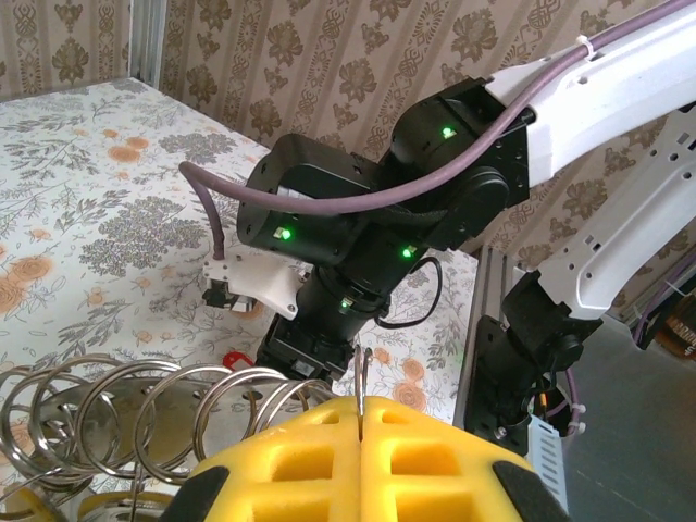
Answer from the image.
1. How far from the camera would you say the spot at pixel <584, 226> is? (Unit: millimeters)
about 405 mm
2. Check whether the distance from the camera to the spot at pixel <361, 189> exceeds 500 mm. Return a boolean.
false
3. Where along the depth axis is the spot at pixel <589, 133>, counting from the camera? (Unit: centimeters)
about 25.2 cm
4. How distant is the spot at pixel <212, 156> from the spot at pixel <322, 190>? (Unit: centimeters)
about 49.5 cm
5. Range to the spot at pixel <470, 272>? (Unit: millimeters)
about 689 mm
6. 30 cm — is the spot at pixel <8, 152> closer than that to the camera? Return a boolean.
false
